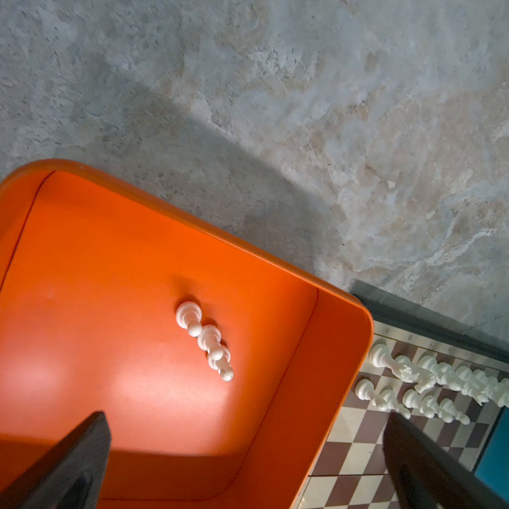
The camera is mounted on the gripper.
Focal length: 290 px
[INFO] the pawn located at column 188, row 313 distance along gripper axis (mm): 80
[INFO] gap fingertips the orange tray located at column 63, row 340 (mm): 118
